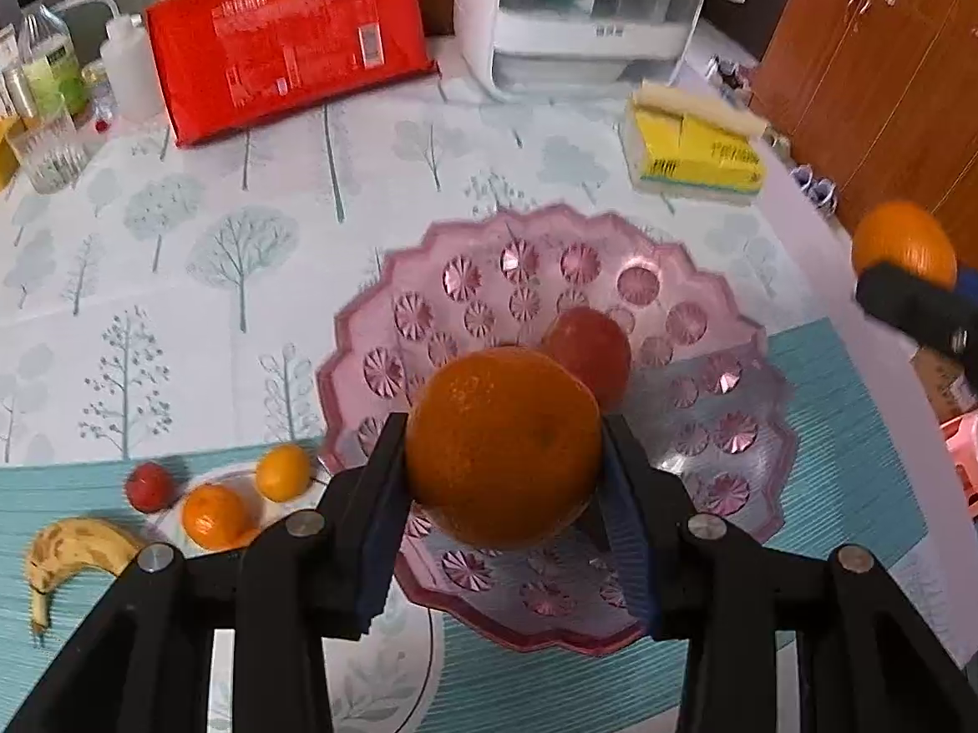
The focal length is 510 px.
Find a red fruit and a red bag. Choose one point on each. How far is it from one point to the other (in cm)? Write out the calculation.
Red fruit: pixel (586, 341), depth ≈ 29.1 cm
Red bag: pixel (290, 36), depth ≈ 42.1 cm
Difference across the image ≈ 37.5 cm
Depth difference = 42.1 − 29.1 = 13.0 cm
Total distance = √(difference across the image² + depth difference²) = √(37.5² + 13.0²) = 39.7 cm
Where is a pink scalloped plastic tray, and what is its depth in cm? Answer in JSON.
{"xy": [702, 405], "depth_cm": 31.5}
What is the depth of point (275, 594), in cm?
6.0
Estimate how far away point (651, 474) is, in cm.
9.3
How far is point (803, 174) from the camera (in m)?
1.643
